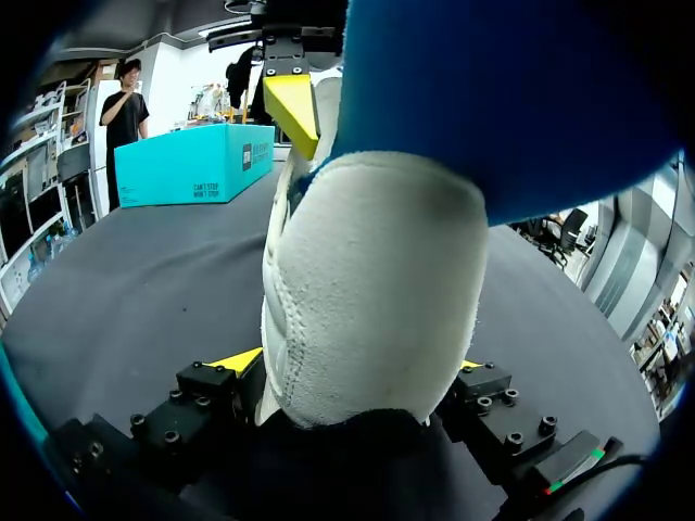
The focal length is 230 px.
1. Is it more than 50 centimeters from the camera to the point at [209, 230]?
No.
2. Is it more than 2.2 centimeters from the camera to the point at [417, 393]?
Yes.
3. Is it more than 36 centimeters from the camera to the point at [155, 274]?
No.
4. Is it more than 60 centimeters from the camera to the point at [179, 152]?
No.
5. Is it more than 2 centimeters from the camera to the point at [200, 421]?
Yes.
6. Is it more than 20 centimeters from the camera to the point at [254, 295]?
No.
